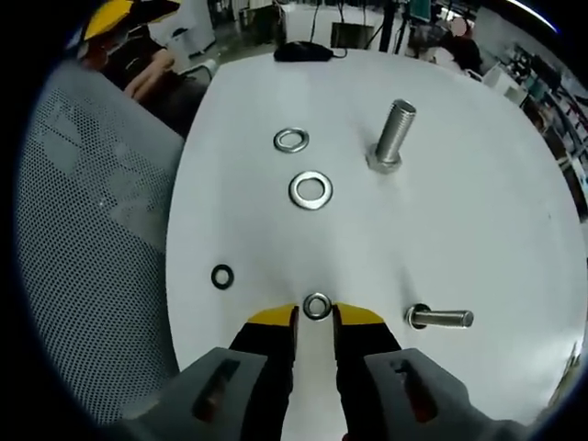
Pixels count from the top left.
Prompt: Measured from the camera, is the spot at (341, 147) farther than the spot at (201, 124)?
Response: No.

Prompt: Identify the one closer to the camera: the spot at (376, 153) or the spot at (428, 344).
Response: The spot at (428, 344).

Prompt: In this picture, how far from the camera is the spot at (191, 308)?
Response: ~0.124 metres.

Prompt: Checking: how far is the spot at (303, 219) from my camera right now?
Response: ~0.152 metres.

Prompt: Find the distance between the spot at (372, 198) and the camera.
Response: ~0.157 metres.

Prompt: Estimate, in the real 3D scene, the distance from the spot at (341, 147) to the spot at (372, 198).
Response: ~0.063 metres.

